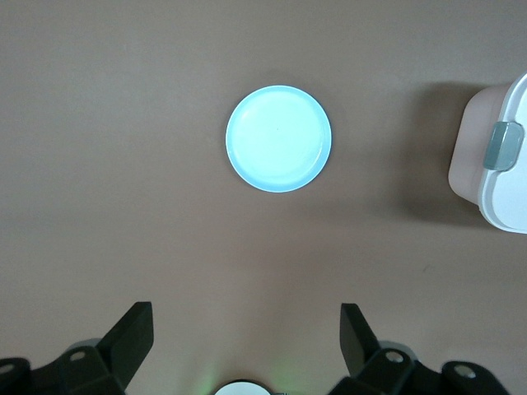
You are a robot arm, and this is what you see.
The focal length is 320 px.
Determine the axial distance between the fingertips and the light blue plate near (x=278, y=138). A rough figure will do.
42 centimetres
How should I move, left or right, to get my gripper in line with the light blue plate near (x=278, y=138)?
right
